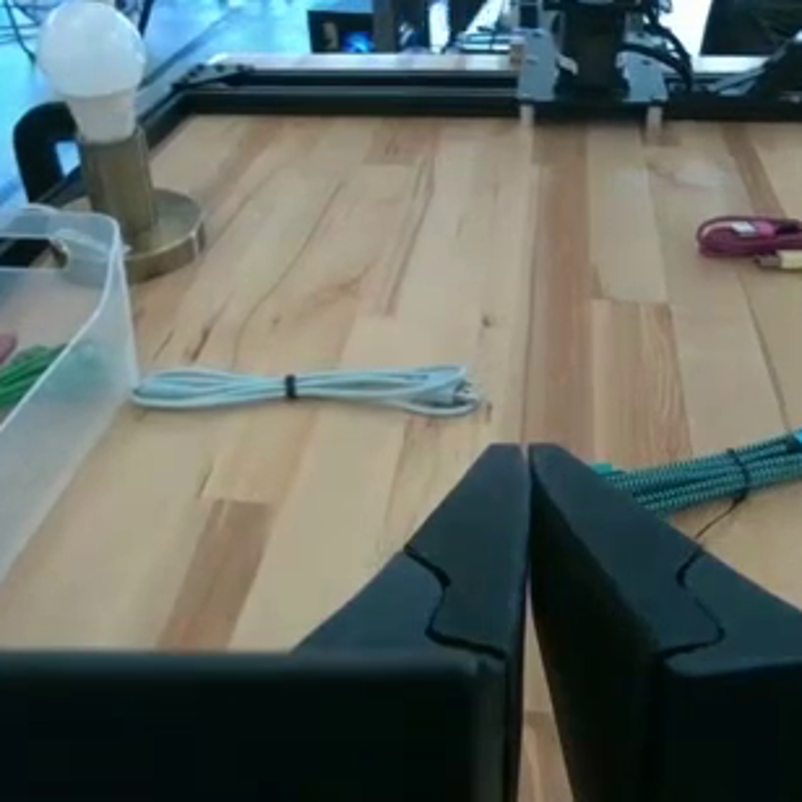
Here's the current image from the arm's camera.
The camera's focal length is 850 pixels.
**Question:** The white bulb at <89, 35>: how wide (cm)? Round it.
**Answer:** 5 cm

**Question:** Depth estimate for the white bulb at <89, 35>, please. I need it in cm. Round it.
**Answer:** 46 cm

